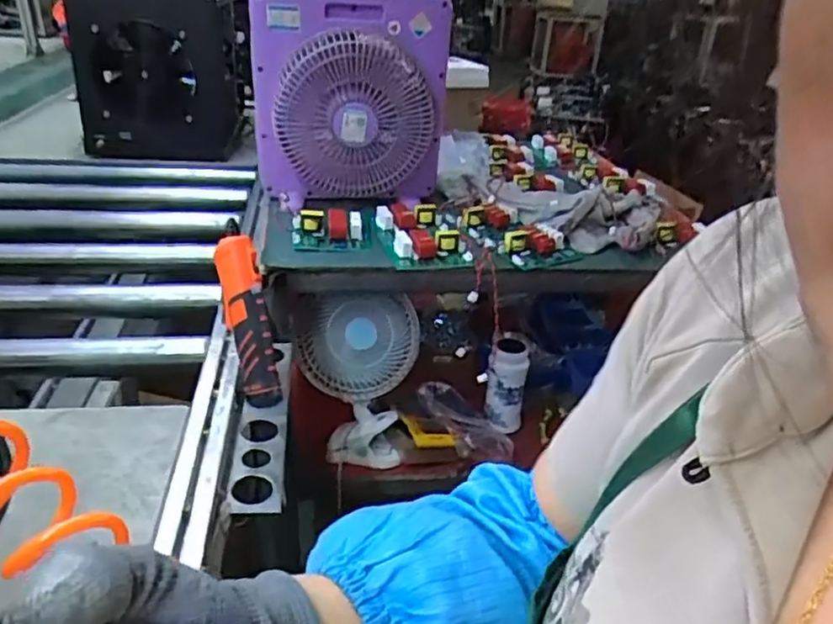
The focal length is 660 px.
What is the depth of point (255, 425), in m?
0.701
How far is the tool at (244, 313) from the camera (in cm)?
75.7
